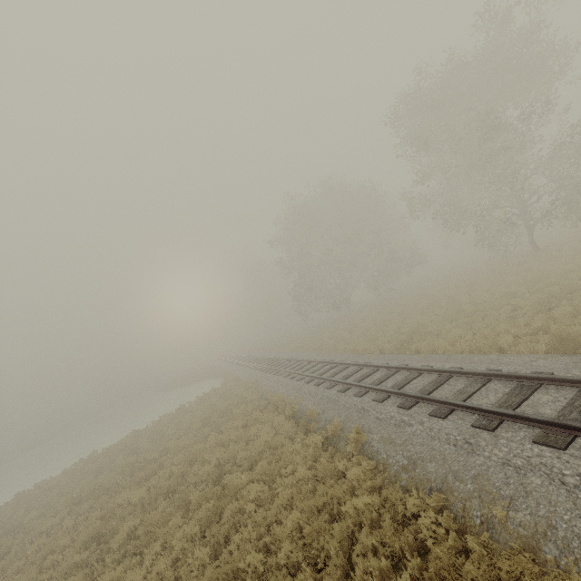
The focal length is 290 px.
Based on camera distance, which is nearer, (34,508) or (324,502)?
(324,502)

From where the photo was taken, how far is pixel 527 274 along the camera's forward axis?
1770cm

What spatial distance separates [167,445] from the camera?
16.4 meters

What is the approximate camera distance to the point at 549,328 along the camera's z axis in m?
9.88

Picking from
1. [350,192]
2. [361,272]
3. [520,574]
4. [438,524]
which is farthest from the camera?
[361,272]

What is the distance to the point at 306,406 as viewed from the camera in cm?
1257

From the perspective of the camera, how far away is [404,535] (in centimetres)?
515

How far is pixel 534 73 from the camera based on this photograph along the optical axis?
1892 centimetres

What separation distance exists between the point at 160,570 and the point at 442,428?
7.26 meters

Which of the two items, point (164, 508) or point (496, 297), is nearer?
point (164, 508)

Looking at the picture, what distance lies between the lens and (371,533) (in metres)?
5.62

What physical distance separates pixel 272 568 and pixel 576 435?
19.0 feet

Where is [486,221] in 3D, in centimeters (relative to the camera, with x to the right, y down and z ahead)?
(1416, -503, 2103)

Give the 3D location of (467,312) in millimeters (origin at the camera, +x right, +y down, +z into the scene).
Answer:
(9820, 1237, 16156)

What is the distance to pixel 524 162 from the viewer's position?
18.8 m

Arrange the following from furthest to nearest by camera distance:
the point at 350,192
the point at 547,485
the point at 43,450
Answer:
the point at 43,450, the point at 350,192, the point at 547,485

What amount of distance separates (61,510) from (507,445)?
1860 cm

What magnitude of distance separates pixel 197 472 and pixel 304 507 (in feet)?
20.0

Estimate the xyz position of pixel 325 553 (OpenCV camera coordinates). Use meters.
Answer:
(0.63, 4.72, 5.22)

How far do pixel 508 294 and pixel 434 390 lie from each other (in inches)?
392

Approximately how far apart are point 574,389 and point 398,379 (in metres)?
4.98
